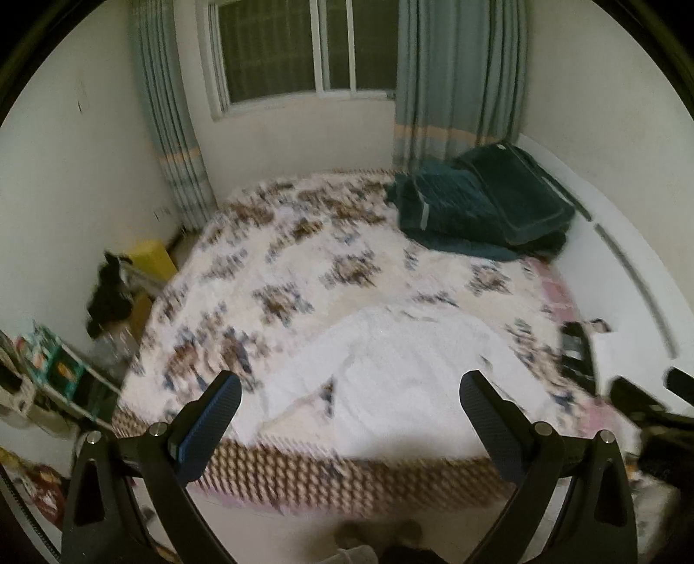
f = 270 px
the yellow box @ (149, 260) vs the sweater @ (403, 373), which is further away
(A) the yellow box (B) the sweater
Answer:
(A) the yellow box
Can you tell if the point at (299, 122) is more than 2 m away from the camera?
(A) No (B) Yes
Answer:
(A) No
